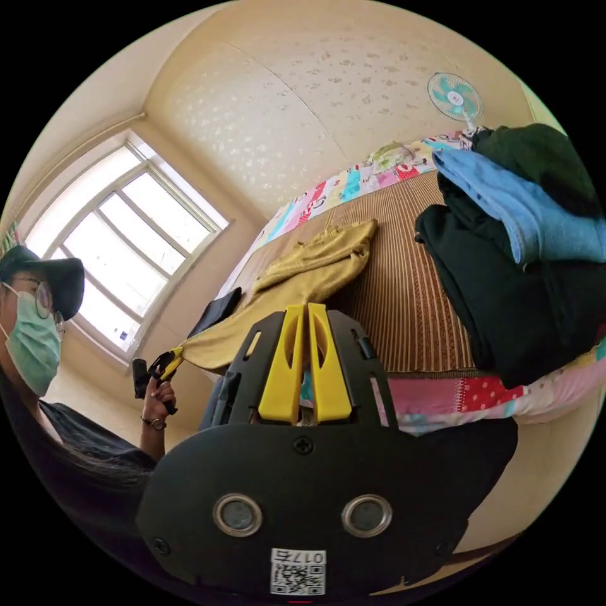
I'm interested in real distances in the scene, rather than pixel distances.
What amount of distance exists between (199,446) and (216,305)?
998mm

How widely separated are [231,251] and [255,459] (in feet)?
6.589

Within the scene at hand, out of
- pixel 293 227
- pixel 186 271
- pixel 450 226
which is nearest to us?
pixel 450 226

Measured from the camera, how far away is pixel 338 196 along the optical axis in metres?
0.909

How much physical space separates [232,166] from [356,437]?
2271 mm

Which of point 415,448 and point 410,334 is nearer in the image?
point 415,448

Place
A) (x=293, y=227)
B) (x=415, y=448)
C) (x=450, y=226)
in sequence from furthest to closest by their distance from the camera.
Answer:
(x=293, y=227)
(x=450, y=226)
(x=415, y=448)

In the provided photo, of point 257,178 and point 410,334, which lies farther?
point 257,178

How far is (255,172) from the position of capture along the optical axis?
58.10 inches

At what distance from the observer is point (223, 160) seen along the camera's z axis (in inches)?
55.35

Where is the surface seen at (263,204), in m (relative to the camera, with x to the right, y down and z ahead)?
(-0.449, -1.212, 1.799)

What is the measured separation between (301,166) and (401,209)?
1.350m

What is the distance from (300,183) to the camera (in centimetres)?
148.2

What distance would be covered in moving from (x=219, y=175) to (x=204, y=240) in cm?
80.7

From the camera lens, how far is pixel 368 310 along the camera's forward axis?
1.147 ft

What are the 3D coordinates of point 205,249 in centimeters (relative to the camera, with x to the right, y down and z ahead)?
(-99.9, -61.1, 159.5)

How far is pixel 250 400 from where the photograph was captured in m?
0.062

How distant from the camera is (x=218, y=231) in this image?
5.771 feet

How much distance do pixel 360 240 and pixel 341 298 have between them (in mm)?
184

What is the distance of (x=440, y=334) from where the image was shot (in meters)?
0.227

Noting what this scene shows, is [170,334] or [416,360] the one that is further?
[170,334]

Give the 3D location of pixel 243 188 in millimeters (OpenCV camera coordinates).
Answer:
(-678, -1385, 1680)

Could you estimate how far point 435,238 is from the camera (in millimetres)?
241
